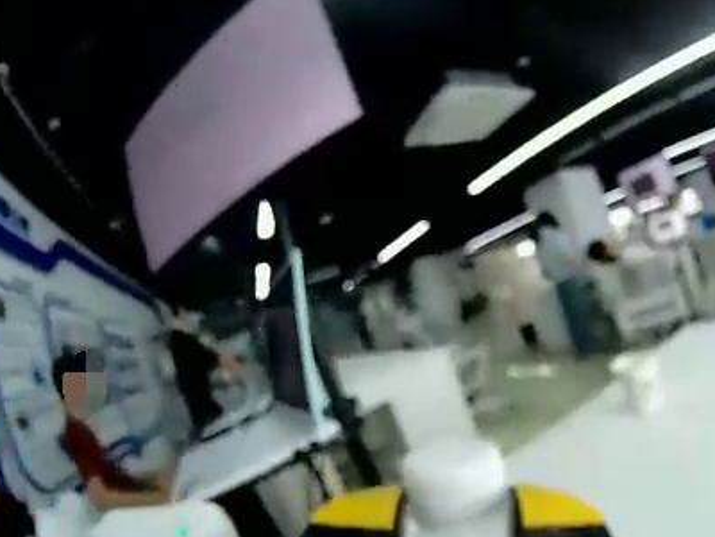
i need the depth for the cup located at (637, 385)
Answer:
0.42 m
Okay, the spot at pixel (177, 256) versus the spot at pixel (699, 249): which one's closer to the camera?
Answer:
the spot at pixel (177, 256)
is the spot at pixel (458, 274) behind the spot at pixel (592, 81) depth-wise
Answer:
yes
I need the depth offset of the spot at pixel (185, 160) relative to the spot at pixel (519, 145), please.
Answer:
-3.47 m
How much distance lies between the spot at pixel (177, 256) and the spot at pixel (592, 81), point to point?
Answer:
3.89 m
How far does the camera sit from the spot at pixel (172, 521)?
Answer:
0.10 m
